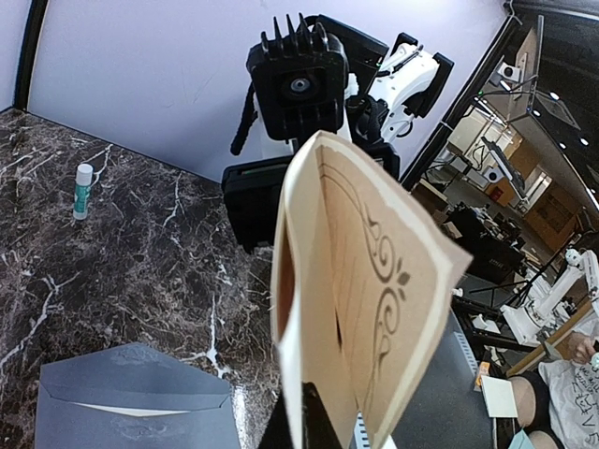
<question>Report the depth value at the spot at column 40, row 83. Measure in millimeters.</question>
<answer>572 millimeters.</answer>
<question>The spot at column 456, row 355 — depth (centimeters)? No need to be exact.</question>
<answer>About 61 centimeters from the camera.</answer>
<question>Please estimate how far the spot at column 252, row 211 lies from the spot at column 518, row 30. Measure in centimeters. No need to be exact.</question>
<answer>The distance is about 83 centimeters.</answer>
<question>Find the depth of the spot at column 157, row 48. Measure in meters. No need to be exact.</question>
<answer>The depth is 0.57 meters.</answer>
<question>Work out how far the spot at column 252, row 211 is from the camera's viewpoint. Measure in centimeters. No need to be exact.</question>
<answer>The depth is 17 centimeters.</answer>
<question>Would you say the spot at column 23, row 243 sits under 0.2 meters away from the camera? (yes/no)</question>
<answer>no</answer>
